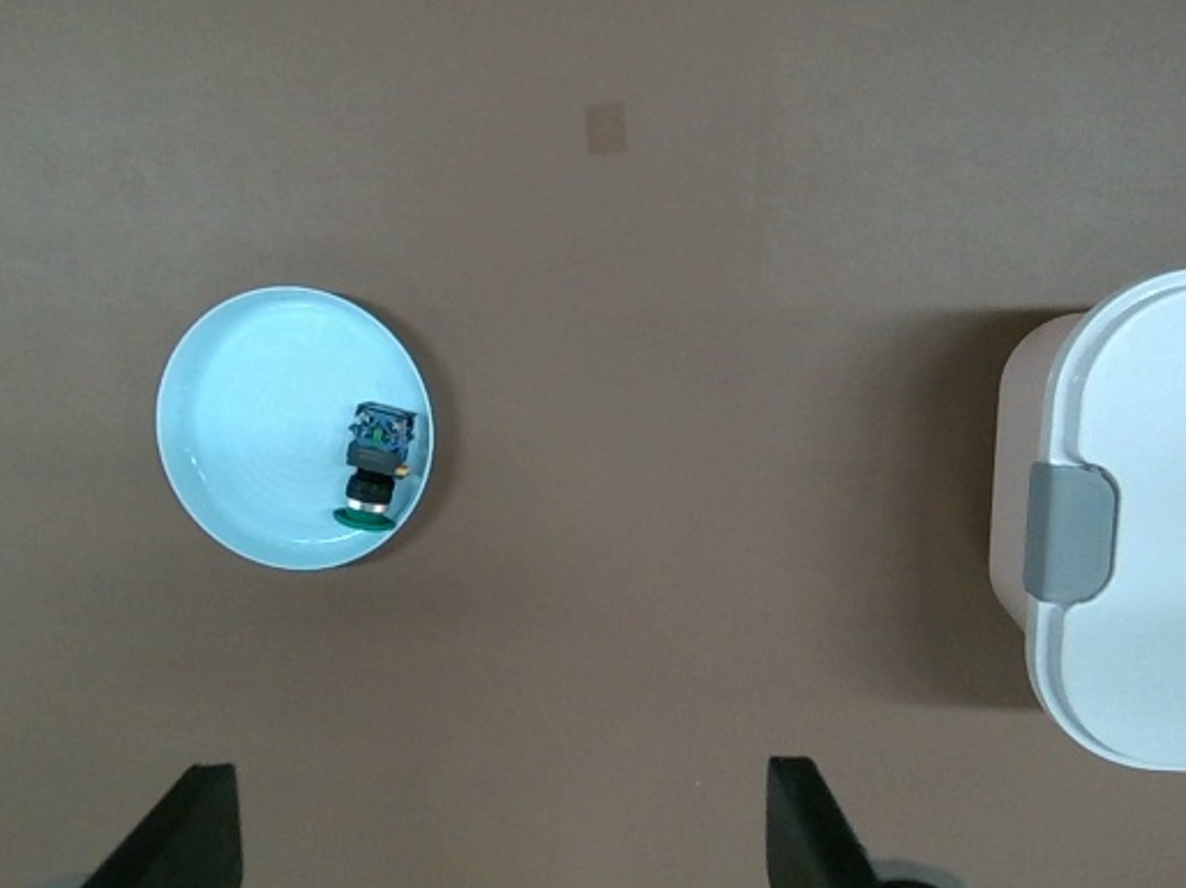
- I need the width of the light blue plate. (in centimetres) A rough figure will do.
- 18 cm
- How far off is the light blue plate from whoever took this picture, in centimetres? A rough figure will do.
- About 59 cm.
